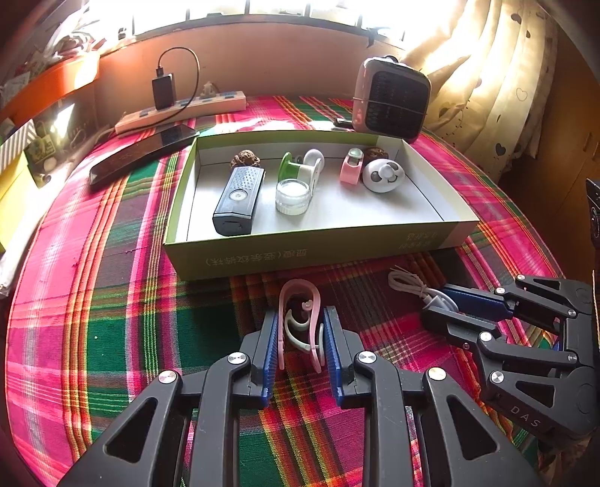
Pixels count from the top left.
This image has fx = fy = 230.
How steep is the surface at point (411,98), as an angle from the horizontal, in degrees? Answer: approx. 83 deg
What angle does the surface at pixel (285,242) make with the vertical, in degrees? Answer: approx. 0 deg
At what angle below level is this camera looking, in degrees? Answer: approx. 49 deg
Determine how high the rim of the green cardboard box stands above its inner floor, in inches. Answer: approx. 1.4 inches
